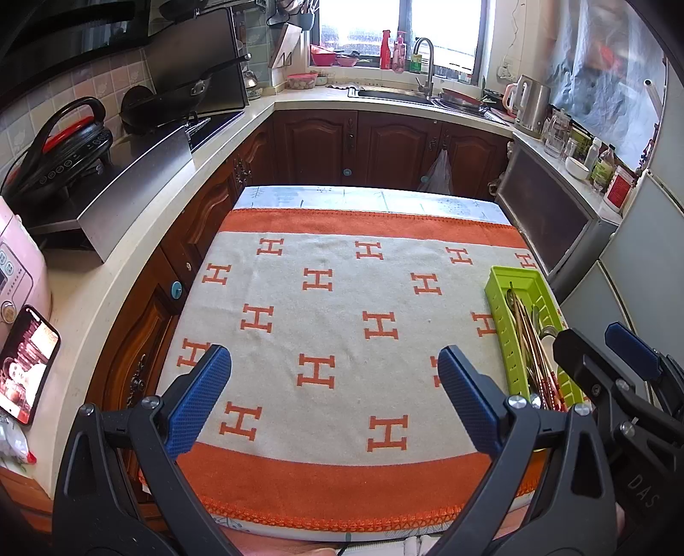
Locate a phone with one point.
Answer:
[26,364]

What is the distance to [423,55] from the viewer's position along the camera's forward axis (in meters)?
1.100

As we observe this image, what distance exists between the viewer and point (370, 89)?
1201mm

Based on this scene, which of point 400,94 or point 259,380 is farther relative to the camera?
point 400,94

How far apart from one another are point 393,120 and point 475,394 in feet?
3.668

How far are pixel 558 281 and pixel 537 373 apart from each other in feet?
2.121

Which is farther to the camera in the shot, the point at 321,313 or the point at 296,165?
the point at 296,165

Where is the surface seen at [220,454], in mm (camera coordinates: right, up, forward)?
(-134, -217, 229)

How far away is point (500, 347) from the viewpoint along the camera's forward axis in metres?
0.329

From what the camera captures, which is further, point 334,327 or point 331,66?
point 331,66

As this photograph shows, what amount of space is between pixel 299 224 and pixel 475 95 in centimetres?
154.2

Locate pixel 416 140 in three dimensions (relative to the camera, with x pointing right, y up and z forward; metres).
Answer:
(0.352, 0.555, 1.010)

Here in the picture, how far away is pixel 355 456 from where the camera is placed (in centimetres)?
24.0

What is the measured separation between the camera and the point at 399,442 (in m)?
0.249

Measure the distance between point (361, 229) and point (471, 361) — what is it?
0.309 m

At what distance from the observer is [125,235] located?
1.114 feet

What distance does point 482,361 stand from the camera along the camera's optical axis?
31.6 centimetres

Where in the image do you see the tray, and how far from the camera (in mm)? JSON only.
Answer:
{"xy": [505, 325], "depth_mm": 323}

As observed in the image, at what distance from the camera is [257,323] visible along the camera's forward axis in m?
0.356
